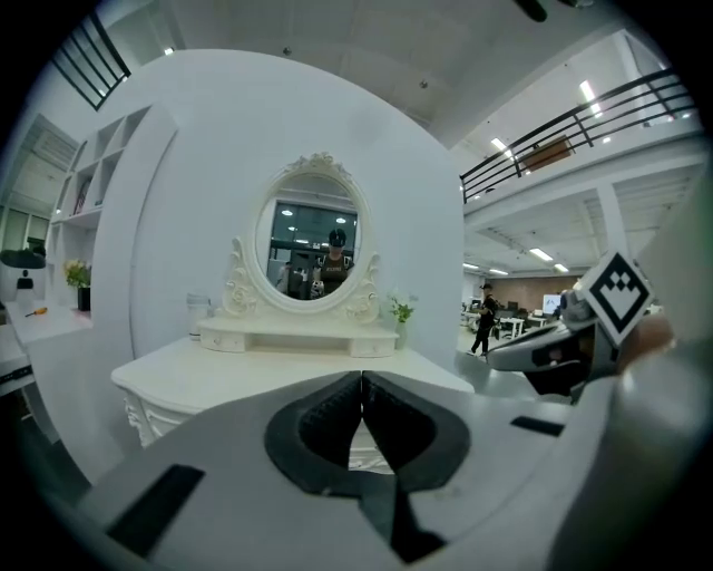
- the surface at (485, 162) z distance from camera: 238.1 cm.
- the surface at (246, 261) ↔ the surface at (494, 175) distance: 418.2 cm.
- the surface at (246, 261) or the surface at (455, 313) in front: The surface at (246, 261).
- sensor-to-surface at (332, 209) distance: 72.4 cm.
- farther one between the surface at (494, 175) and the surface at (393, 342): The surface at (494, 175).
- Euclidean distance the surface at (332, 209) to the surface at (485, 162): 377.0 cm.
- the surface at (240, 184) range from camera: 58.9 cm.
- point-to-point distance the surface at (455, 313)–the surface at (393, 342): 51.5 cm.
